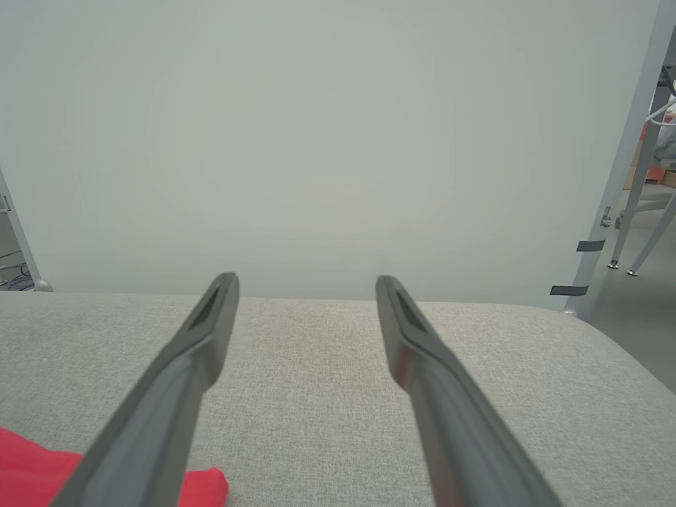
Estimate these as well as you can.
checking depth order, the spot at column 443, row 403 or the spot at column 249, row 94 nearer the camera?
The spot at column 443, row 403.
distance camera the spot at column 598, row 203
Approximately 64.0 cm.
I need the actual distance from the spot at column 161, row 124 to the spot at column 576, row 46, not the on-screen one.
Approximately 68.1 cm.
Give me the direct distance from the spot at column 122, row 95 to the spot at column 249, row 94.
Approximately 24.0 cm.
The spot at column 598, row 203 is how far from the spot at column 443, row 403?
Approximately 72.0 cm.
